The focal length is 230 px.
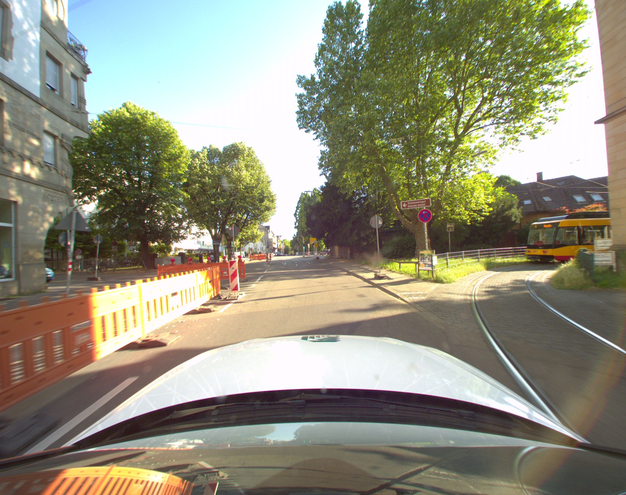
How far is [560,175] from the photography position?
2896cm

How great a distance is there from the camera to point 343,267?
18.3 m

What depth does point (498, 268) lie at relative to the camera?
13.3m

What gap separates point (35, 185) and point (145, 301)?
38.1ft

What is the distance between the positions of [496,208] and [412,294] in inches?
925

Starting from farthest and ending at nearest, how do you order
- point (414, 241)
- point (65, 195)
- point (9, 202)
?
point (414, 241)
point (65, 195)
point (9, 202)

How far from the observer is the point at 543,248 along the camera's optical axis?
16.1 m

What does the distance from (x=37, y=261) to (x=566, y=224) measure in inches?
1156

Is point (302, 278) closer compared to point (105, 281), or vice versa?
point (302, 278)

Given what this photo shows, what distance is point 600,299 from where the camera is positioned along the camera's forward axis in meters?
5.48

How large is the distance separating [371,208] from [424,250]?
11.1 m

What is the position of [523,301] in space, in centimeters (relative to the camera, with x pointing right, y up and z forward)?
(511, -136, 581)

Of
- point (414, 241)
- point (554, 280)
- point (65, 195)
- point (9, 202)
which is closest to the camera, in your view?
point (554, 280)

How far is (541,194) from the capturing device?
1113 inches

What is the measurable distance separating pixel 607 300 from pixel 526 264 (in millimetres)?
12449

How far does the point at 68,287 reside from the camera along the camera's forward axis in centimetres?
1207

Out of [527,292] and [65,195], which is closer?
[527,292]

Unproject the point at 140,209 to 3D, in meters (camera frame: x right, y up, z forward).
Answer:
(-15.21, 3.12, 20.17)

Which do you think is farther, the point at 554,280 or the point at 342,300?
the point at 554,280

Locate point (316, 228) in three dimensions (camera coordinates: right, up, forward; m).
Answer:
(-0.11, 2.44, 32.32)

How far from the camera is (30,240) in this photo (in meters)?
10.0

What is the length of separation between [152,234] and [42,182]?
36.1 ft

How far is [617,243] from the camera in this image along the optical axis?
9.07 metres
